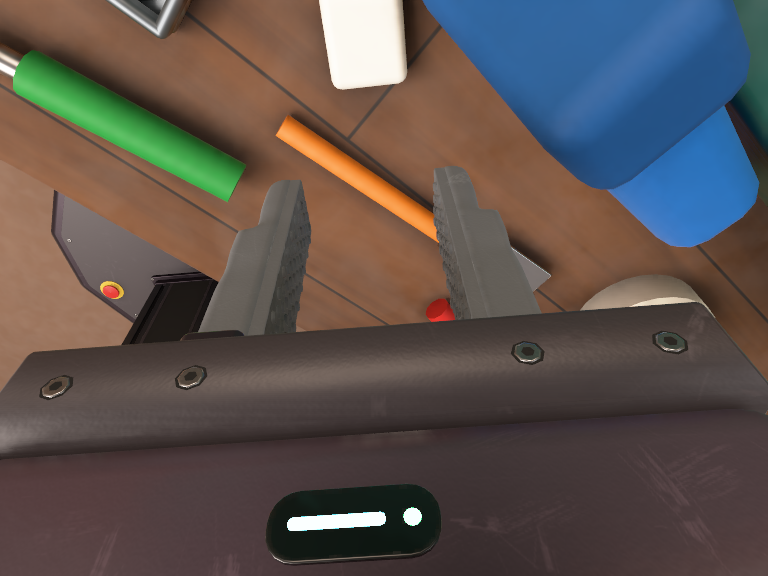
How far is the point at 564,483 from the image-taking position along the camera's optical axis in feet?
0.181

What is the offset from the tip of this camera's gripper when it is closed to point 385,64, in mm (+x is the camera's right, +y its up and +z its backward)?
(5, 99, -118)

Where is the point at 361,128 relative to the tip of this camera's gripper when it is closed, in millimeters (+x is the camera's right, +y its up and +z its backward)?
(-10, 77, -162)

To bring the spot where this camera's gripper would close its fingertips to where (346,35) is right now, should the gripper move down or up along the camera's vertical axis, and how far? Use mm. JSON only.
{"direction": "up", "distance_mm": 111}

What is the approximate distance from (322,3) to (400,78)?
0.057 m

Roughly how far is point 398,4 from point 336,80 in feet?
0.172

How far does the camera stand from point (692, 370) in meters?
0.067

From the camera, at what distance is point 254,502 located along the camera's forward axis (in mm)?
56

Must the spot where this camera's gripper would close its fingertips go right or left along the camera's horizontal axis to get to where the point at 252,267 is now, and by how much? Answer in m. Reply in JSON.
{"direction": "left", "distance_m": 0.027}

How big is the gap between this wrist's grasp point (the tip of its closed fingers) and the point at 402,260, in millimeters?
230

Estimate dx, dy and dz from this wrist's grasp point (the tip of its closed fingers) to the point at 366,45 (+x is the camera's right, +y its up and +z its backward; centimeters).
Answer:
(-0.5, 10.7, -11.2)

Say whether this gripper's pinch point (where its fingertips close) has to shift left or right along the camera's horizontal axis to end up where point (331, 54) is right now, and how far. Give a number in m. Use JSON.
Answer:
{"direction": "left", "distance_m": 0.025}

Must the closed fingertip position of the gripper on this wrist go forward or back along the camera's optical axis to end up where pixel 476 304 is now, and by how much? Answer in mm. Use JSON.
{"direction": "back", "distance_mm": 60}

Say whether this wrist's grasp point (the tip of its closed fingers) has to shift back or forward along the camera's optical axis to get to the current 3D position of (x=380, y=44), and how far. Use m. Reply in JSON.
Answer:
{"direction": "forward", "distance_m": 0.111}

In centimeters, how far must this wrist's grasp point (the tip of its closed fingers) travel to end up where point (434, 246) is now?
22.6

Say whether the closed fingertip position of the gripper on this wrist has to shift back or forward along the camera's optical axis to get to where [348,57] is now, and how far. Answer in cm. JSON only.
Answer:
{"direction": "forward", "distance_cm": 11.5}

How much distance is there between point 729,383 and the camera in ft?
0.213

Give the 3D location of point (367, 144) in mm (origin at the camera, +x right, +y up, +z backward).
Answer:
(-11, 97, -331)

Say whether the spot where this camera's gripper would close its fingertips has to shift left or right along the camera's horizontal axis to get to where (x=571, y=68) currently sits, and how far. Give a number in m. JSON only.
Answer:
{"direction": "right", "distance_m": 0.060}

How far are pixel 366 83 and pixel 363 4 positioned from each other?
0.041 metres
